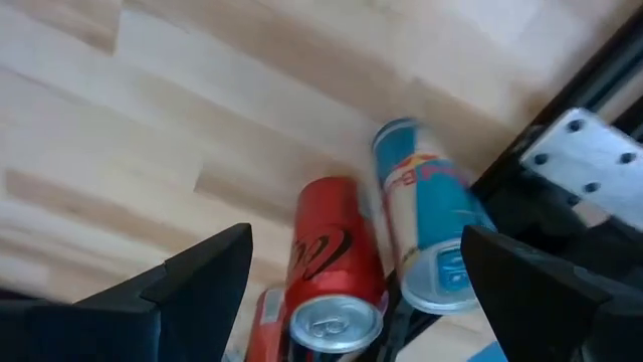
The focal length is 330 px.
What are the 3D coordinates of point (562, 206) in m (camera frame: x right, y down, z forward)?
(0.163, 0.016, 0.225)

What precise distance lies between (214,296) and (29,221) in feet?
1.148

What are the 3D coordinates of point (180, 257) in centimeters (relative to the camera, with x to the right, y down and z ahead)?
(-3.5, 1.8, 7.8)

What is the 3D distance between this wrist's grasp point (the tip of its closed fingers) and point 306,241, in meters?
0.107

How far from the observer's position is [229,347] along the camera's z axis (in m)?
0.426

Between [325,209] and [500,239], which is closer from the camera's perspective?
[500,239]

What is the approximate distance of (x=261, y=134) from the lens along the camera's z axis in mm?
257

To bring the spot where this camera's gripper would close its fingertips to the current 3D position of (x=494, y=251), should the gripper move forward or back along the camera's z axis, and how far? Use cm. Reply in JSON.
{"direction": "back", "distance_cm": 2.1}

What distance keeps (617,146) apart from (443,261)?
0.187 meters

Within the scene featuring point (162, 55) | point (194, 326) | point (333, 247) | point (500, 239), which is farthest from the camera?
point (162, 55)

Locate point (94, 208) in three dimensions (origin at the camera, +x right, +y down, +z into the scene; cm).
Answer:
(-21.6, 2.4, 30.2)

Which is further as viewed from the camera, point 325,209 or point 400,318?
point 400,318

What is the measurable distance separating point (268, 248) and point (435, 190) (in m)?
0.204

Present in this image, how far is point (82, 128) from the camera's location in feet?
0.842

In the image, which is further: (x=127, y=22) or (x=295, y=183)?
(x=295, y=183)

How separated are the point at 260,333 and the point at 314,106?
0.213 metres

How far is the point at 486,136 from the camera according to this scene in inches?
10.00

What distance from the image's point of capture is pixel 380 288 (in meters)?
0.195

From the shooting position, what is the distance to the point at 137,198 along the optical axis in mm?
295

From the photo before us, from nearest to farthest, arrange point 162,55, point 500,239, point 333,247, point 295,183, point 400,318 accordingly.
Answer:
point 500,239 → point 333,247 → point 162,55 → point 295,183 → point 400,318

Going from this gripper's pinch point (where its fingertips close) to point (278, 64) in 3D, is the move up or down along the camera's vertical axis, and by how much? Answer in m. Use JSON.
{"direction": "up", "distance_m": 0.101}

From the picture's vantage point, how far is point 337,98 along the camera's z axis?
0.787 feet

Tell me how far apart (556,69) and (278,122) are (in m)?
0.200

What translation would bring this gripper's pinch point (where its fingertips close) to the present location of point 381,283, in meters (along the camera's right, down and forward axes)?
(0.023, 0.042, 0.090)

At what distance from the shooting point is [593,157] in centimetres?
23.5

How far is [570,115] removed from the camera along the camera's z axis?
218mm

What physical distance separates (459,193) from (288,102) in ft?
0.451
